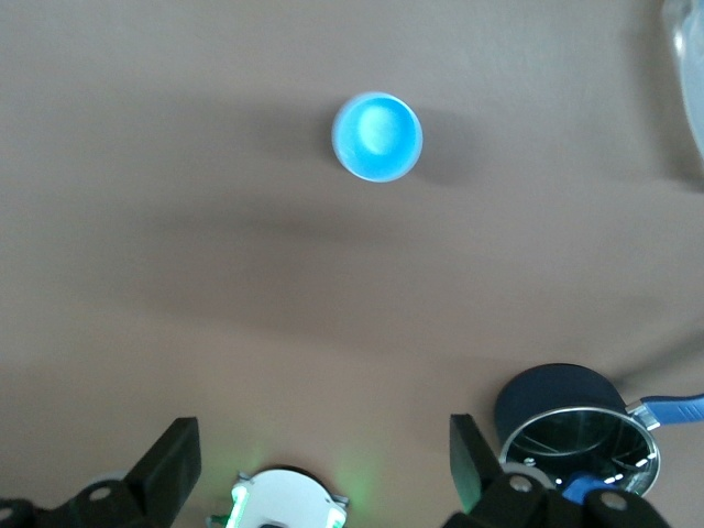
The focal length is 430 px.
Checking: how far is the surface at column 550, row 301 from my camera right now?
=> The z-distance from the camera to the surface at column 550, row 301 is 19.8 inches.
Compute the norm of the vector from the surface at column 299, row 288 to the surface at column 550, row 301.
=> The surface at column 550, row 301 lies at a distance from the surface at column 299, row 288 of about 12.1 inches.
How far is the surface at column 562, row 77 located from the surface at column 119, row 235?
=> The vector from the surface at column 562, row 77 to the surface at column 119, row 235 has a length of 21.7 inches.
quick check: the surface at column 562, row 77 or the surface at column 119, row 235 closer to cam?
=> Of the surface at column 119, row 235 and the surface at column 562, row 77, the one nearer the lens is the surface at column 562, row 77.
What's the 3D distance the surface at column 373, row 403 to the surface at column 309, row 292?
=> The distance from the surface at column 373, row 403 to the surface at column 309, row 292 is 7.5 inches.
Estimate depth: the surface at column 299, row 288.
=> The surface at column 299, row 288 lies at roughly 21.5 inches from the camera.
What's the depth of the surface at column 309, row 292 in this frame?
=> The z-distance from the camera to the surface at column 309, row 292 is 21.5 inches.
